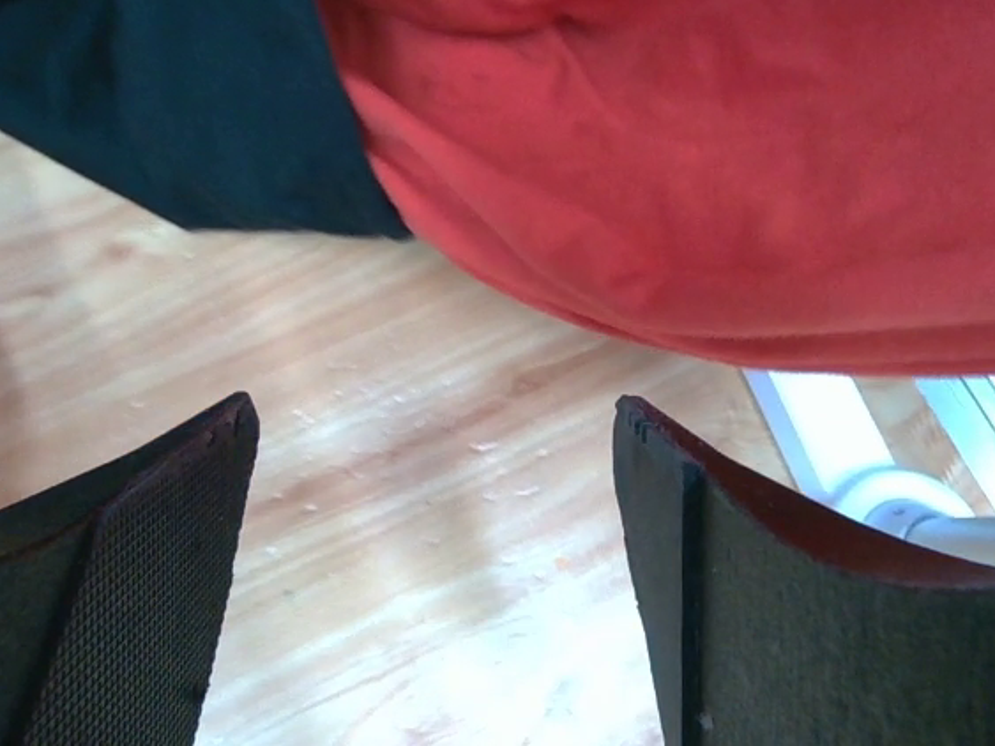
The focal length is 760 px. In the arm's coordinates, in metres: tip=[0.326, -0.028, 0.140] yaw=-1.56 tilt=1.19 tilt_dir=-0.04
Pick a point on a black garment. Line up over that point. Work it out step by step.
Black garment: pixel (167, 57)
Where the gripper would land: (410, 486)
Gap right in the picture ~ -0.083 m
Gap up in the picture ~ 0.126 m
Picture right, in the arm's axes = (cos(yaw), sin(yaw)) = (cos(-1.56), sin(-1.56)) = (0.011, -1.000)
Picture up, in the arm's axes = (-sin(yaw), cos(yaw)) = (1.000, 0.011)
Move = gap right * picture right + gap up * picture up = -0.083 * (0.011, -1.000) + 0.126 * (1.000, 0.011) = (0.125, 0.084) m
Target = tip + move = (0.326, -0.028) + (0.125, 0.084) = (0.451, 0.056) m
Length of the move = sqrt(0.125**2 + 0.084**2) = 0.151 m
Lined up to begin with (within 0.02 m)? 0.151 >= 0.02, so no
